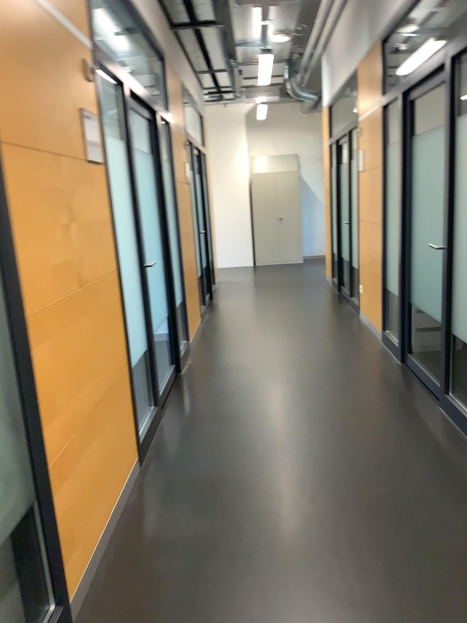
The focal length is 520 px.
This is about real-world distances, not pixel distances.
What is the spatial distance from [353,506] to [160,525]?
86 centimetres

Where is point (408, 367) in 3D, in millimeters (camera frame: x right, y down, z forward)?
(1359, 451, 4059)

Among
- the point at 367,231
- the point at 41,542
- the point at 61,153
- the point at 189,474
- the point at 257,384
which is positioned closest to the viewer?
the point at 41,542

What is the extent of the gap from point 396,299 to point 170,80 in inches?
110

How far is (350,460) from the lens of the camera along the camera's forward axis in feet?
8.93

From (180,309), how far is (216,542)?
253 centimetres

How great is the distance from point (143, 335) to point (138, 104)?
1.53m

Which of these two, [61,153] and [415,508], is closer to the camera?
[61,153]

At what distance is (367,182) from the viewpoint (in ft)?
15.8

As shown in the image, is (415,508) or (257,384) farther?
(257,384)

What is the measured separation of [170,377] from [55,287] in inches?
93.4

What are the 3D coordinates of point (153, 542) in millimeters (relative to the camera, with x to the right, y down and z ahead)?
(-339, 972, 2170)

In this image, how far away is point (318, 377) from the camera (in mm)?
4023

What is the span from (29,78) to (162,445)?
6.80 ft

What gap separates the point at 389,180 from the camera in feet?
14.6

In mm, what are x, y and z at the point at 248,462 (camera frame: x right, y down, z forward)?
(73, 816, 2781)

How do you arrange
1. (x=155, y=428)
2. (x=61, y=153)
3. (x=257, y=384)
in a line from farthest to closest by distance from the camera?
(x=257, y=384) → (x=155, y=428) → (x=61, y=153)

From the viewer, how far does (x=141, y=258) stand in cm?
339

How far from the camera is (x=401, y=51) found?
3.79 m

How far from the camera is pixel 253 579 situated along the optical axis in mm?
1920

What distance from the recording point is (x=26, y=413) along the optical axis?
1565 millimetres

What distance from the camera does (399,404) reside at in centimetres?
341

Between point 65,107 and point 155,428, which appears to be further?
point 155,428
